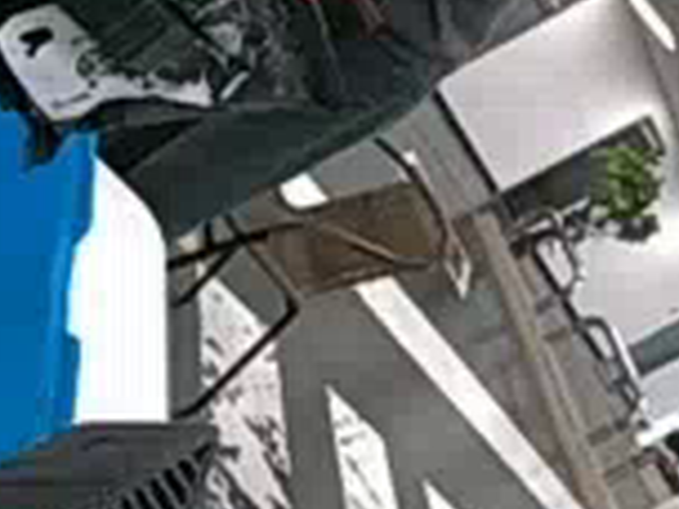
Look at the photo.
**what depth is the spot at (569,73) at
Tell me briefly.**
Depth: 7.27 metres.

**Give me the range from the camera to the spot at (574,46). Tell me briefly.**
Approximately 7.25 metres.

**Pick the nearer of the spot at (440,444) and the spot at (373,408). Answer in a sentence.**
I'd say the spot at (373,408).

**Say how far the spot at (569,73) is from the spot at (574,46). Answer in a sentence.**
That's roughly 0.21 metres.

**How far is the spot at (51,404) from me, looking through this camera? Tell me briefly.**
Approximately 0.52 metres.

**Given 2 metres, is the spot at (225,435) nearer the camera than that? Return a boolean.**
false

